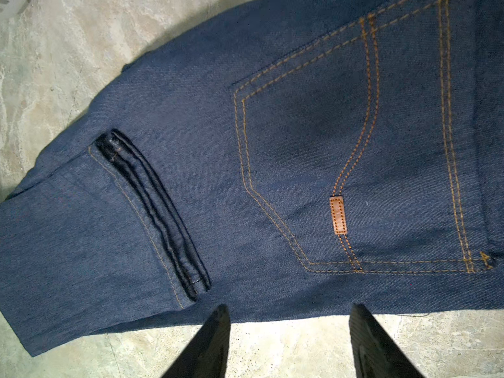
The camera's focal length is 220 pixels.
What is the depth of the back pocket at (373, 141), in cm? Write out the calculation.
Physical size ~ 14.8 cm
Edges: (238, 153), (472, 133)
Size in the image = sqrt((472 - 238)**2 + (153 - 133)**2) = 235 px
Distance = focal length * physical size / size in the image = 220 * 14.8 / 235 = 13.9 cm
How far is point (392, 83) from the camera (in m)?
0.125
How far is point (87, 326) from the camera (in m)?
0.277
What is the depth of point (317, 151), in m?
0.150
